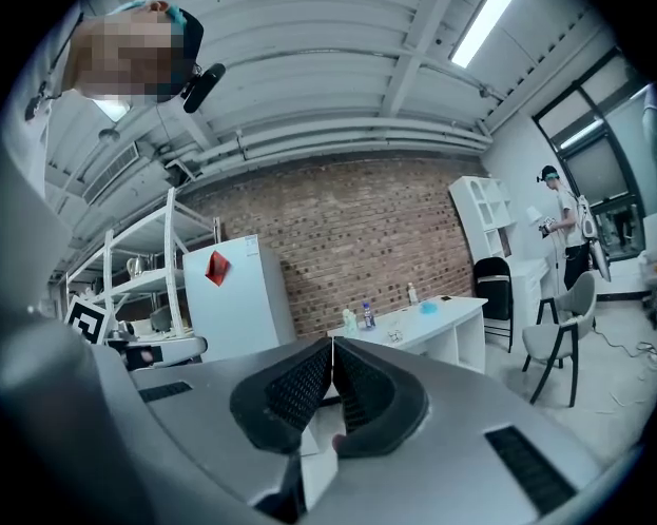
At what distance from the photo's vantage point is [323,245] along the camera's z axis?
1.465m

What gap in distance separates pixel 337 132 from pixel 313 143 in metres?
0.272

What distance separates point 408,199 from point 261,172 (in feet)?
5.412

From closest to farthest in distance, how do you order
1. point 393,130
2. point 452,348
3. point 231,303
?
point 231,303 → point 452,348 → point 393,130

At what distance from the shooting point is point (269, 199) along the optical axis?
4.912 feet

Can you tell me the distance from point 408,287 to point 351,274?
0.588 m

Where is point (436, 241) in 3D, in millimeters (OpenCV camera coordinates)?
(1173, -224, 1535)

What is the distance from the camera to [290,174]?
154.6cm

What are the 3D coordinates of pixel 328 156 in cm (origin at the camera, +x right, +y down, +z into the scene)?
(-0.4, -119.3, 159.9)

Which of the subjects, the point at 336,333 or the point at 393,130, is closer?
the point at 336,333

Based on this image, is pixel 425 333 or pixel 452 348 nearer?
pixel 425 333

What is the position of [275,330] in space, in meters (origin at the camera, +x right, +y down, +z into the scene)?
(-0.278, 0.359, 0.785)

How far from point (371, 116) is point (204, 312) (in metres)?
2.507

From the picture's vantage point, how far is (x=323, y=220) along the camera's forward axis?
1.494 metres

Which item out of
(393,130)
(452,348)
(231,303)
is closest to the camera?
(231,303)

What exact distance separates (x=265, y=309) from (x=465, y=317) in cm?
129.7

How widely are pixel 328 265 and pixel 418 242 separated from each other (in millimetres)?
963

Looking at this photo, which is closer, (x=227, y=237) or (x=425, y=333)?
(x=425, y=333)

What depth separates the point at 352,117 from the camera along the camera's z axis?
4.844 ft

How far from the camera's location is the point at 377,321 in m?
1.291

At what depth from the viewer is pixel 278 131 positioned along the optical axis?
1.130m

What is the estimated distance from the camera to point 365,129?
4.484 ft

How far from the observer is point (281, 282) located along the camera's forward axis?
47.75 inches
